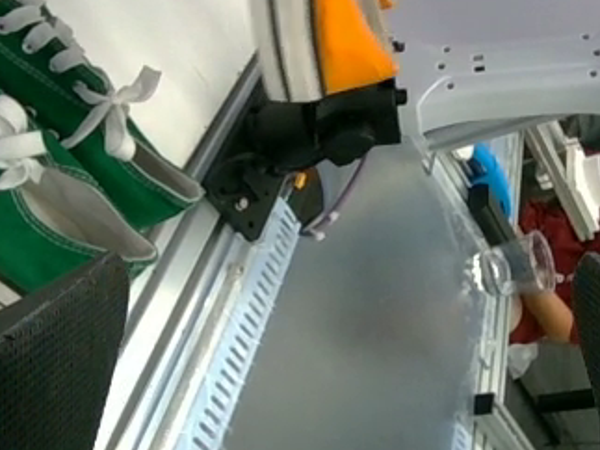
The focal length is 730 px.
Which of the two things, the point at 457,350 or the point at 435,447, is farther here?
the point at 457,350

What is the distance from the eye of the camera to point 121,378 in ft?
1.597

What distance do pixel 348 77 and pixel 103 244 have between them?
6.71 inches

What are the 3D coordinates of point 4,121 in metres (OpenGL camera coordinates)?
(-0.144, 0.051, -0.367)

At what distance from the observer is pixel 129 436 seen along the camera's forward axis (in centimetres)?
48.3

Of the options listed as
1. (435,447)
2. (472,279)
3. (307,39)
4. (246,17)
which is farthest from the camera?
(472,279)

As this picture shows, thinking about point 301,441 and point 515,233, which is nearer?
point 301,441

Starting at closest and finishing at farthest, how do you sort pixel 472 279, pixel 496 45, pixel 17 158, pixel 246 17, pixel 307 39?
pixel 307 39
pixel 17 158
pixel 496 45
pixel 246 17
pixel 472 279

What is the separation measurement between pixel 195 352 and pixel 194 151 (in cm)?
16.1

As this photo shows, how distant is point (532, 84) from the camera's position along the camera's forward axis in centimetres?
53.5

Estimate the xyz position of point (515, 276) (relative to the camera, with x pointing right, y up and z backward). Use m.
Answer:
(0.314, -0.074, -1.046)

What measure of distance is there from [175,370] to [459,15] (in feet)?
1.890

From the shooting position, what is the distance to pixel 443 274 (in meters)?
0.941

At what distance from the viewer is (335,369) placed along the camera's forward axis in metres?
0.689

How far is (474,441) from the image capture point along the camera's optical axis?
90.1 centimetres

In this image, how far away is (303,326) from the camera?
66.3cm

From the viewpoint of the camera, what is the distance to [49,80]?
419 mm

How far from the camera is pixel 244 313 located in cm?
60.0

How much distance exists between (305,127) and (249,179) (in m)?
0.065

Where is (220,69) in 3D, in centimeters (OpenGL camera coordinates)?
(-7.0, 13.8, -64.7)

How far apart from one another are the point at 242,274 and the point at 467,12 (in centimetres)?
47.2

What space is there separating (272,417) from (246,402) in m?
0.033

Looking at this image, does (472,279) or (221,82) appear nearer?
(221,82)
